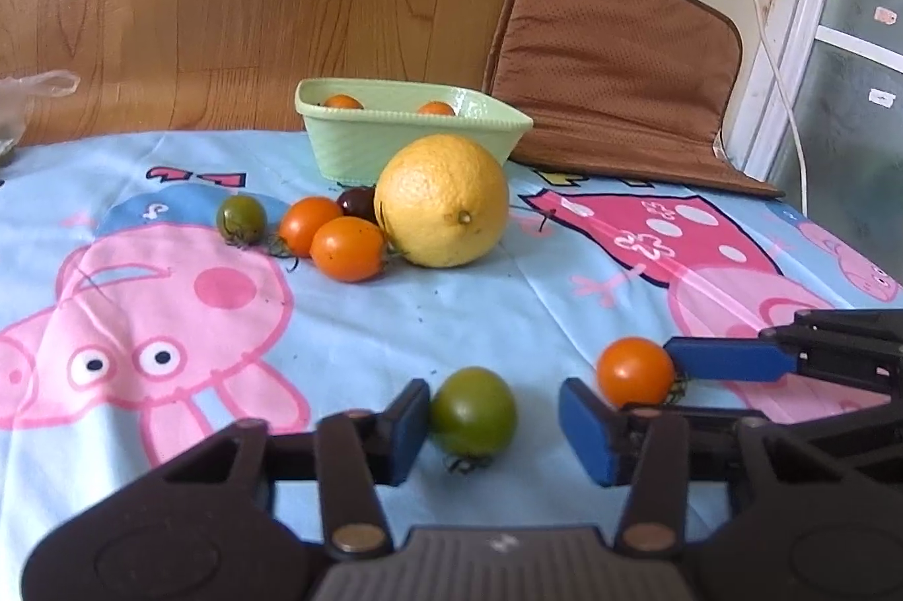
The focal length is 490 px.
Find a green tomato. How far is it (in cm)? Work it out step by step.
Pixel: (471, 410)
Opposite edges: (460, 458), (488, 370)
Size in pixels = sqrt((488 - 460)**2 + (458 - 370)**2) = 92 px
Real size ~ 2.9 cm
Distance from the camera = focal length * real size / size in pixels = 490 * 2.9 / 92 = 15.4 cm
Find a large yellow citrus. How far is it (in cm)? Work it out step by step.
Pixel: (442, 196)
Opposite edges: (374, 201), (508, 201)
Size in pixels = 508 - 374 = 134 px
Real size ~ 6.4 cm
Distance from the camera = focal length * real size / size in pixels = 490 * 6.4 / 134 = 23.4 cm
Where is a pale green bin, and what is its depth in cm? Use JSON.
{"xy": [353, 145], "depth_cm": 30.5}
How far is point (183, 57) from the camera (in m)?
0.38
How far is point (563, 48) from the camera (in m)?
0.52
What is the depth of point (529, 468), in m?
0.16
